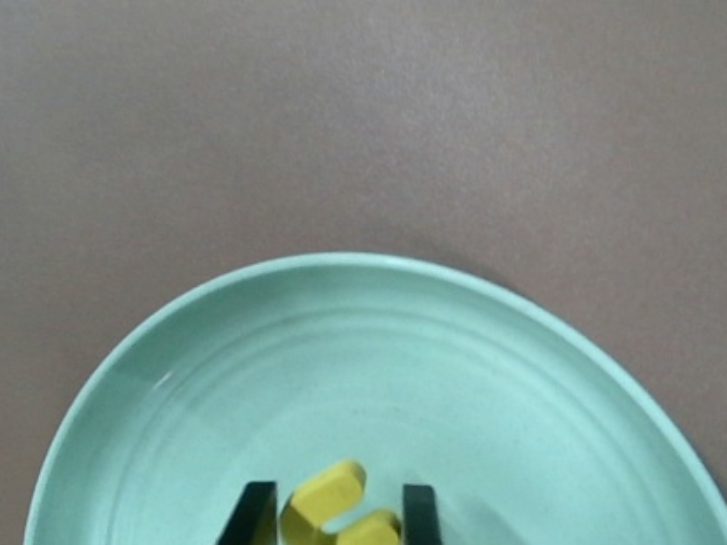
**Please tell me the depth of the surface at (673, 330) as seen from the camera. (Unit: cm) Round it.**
17 cm

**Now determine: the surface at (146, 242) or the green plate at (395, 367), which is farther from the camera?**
the surface at (146, 242)

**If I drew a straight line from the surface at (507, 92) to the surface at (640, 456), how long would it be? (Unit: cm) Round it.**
10 cm

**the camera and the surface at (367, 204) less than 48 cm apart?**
yes

